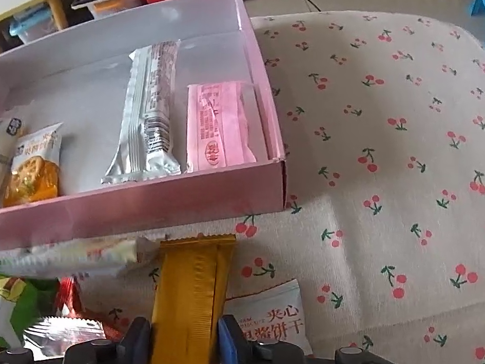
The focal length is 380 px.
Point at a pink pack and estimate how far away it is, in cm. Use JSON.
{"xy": [217, 120], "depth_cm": 22.0}
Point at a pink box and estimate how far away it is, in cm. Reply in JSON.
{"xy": [69, 76], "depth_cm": 32.8}
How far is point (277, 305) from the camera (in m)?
0.181
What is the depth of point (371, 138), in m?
0.220
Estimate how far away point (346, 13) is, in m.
0.292
